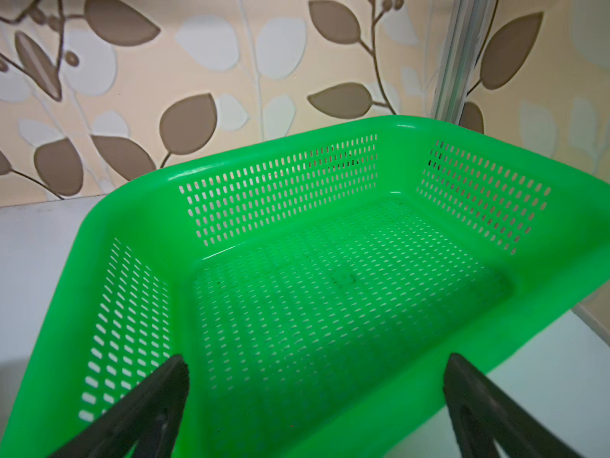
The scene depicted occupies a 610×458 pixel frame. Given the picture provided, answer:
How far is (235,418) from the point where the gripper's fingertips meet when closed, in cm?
12.9

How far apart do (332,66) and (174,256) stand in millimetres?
361

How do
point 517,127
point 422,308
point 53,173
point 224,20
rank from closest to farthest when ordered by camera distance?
point 422,308 → point 517,127 → point 224,20 → point 53,173

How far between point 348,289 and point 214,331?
130 millimetres

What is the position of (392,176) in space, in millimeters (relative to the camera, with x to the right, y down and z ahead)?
(122, -68, 350)

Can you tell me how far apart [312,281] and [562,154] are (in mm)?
270

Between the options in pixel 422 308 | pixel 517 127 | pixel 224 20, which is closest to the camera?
pixel 422 308

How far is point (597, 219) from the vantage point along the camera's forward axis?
0.592 ft

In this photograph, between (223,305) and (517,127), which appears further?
(517,127)

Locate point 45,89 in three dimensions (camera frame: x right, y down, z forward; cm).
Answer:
(-35.2, -17.6, 35.3)

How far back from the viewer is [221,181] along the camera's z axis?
27.0 centimetres

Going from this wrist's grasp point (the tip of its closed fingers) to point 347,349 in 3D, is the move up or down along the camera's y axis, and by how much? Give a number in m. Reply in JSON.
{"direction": "down", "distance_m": 0.043}

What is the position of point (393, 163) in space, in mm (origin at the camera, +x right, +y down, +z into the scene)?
(120, -83, 341)

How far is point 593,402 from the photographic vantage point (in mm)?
176

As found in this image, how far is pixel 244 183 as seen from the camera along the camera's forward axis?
281mm

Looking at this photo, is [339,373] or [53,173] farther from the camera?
[53,173]

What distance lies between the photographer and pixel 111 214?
222 mm

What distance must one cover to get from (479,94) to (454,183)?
134 mm

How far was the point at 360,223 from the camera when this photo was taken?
12.76 inches

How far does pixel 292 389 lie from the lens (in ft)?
0.643

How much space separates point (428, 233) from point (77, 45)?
0.499 m

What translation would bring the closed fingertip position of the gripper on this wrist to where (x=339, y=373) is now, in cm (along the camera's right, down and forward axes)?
(2.4, 5.6, 10.5)

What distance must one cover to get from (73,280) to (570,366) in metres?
0.364

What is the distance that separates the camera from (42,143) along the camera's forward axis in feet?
1.266

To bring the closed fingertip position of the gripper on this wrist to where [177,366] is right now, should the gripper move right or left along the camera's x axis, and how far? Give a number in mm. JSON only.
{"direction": "left", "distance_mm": 49}

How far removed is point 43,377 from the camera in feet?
0.413

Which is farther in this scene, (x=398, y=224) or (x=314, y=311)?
(x=398, y=224)
